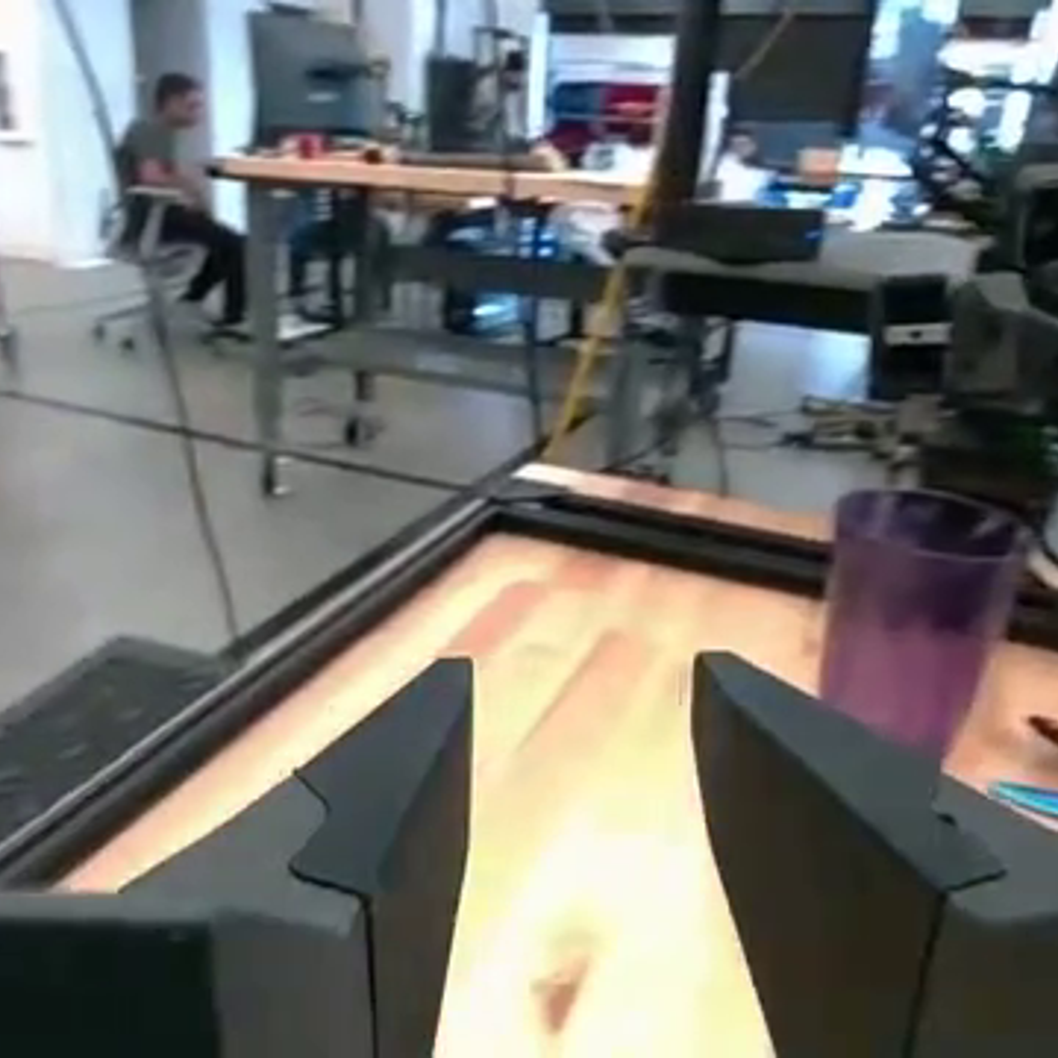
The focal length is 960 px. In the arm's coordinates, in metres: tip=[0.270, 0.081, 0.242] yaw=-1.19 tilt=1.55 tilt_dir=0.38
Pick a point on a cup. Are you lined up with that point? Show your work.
Cup: at (912, 618)
Where the gripper would land, going straight down: below the image
Gap right in the image: about 0.176 m
Gap up in the image: about 0.289 m
Image right, in the arm's axes = (cos(yaw), sin(yaw)) = (cos(-1.19), sin(-1.19)) = (0.372, -0.928)
Image up, in the arm's axes = (-sin(yaw), cos(yaw)) = (0.928, 0.372)
Move = gap right * image right + gap up * image up = 0.176 * (0.372, -0.928) + 0.289 * (0.928, 0.372) = (0.334, -0.056) m
Goal = tip + move = (0.270, 0.081) + (0.334, -0.056) = (0.604, 0.025) m
Length of the move = sqrt(0.334^2 + (-0.056)^2) = 0.339 m
Lined up (within 0.02 m)? 0.339 >= 0.02, so no
